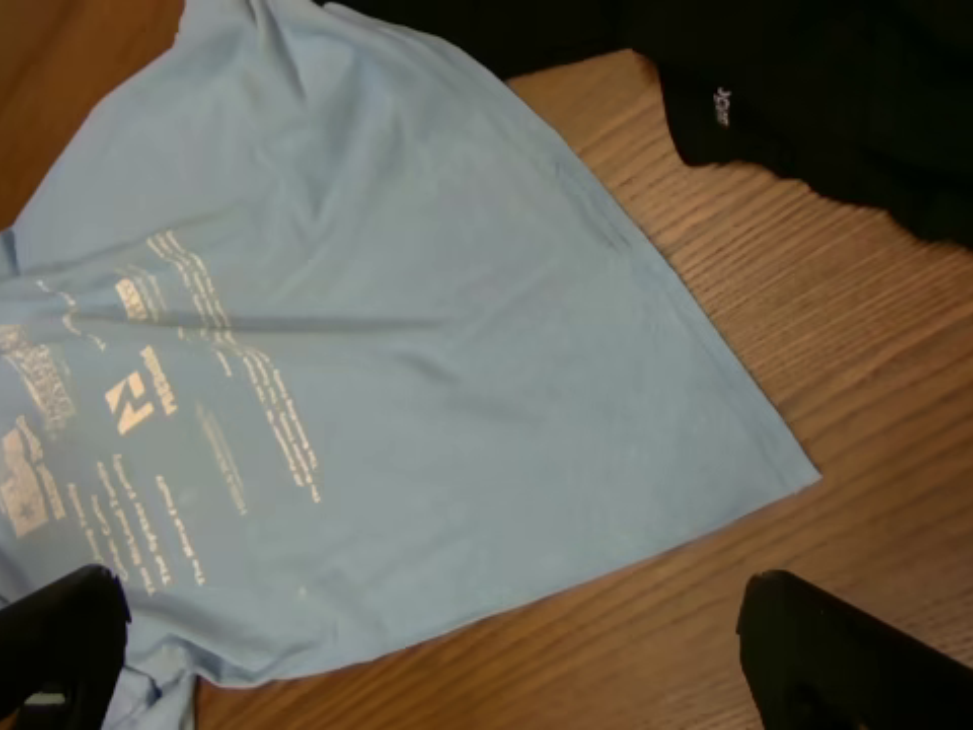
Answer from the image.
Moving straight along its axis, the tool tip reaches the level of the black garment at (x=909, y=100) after 212 mm.
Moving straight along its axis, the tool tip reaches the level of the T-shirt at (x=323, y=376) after 311 mm.
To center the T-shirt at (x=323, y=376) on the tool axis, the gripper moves 72 mm to the left and 114 mm down.
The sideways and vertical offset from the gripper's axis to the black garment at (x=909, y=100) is 191 mm to the right and 58 mm up.
